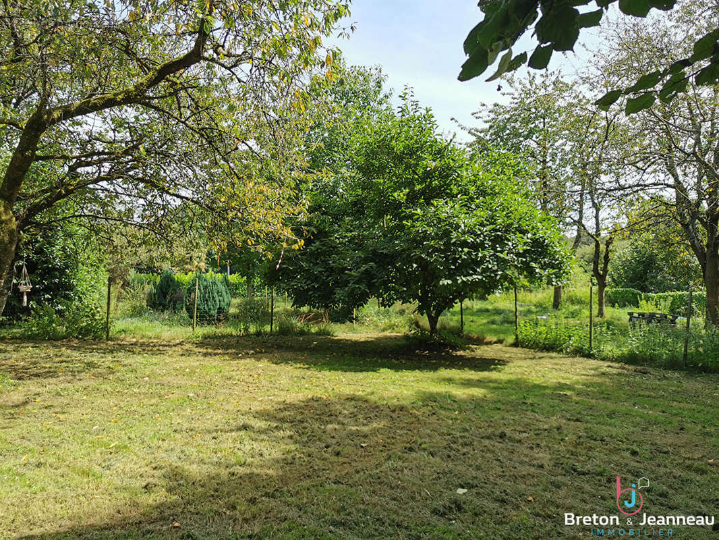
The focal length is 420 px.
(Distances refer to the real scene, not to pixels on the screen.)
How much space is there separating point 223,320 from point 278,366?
6027mm

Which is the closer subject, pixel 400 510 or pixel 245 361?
pixel 400 510

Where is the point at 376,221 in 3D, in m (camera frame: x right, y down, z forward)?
(0.44, -1.30, 11.14)

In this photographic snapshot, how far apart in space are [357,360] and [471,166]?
539 cm

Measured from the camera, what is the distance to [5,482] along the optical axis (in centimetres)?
324

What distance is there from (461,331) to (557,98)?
23.4ft

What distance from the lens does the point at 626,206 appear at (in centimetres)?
1098

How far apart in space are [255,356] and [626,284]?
2952 cm

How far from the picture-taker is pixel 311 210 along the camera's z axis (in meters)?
12.1

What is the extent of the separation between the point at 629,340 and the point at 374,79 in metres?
16.4

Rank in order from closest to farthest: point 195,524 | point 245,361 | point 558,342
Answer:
point 195,524 → point 245,361 → point 558,342

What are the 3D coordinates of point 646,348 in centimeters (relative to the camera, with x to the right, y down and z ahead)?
(653, 179, 953)

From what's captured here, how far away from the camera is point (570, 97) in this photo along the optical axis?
11.5 meters

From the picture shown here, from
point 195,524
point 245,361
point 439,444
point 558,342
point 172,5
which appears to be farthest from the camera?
point 558,342

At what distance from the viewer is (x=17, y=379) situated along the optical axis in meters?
6.72

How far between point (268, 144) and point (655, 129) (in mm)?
8301

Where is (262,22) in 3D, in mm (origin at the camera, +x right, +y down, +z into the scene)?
(-1165, -2975, 5043)

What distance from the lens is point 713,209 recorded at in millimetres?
10203

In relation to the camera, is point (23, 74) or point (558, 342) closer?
point (23, 74)

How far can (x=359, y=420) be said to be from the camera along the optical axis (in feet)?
16.4

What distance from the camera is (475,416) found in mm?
5227

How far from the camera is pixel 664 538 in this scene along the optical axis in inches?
106

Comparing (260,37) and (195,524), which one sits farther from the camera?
(260,37)
